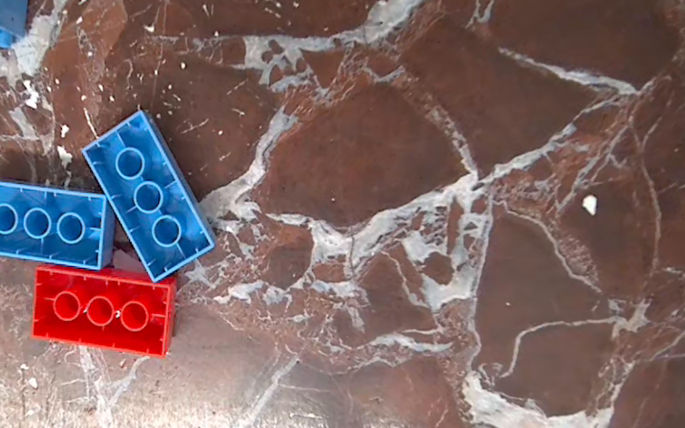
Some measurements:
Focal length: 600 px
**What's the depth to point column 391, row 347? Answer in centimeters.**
29.0 centimeters.

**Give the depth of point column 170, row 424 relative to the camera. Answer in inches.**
11.0 inches.

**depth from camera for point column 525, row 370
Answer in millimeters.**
297 millimeters.

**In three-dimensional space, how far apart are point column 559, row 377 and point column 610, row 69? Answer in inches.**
4.9 inches.

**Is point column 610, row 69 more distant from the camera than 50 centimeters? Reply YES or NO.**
NO.

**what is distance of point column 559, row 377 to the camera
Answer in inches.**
11.8 inches.

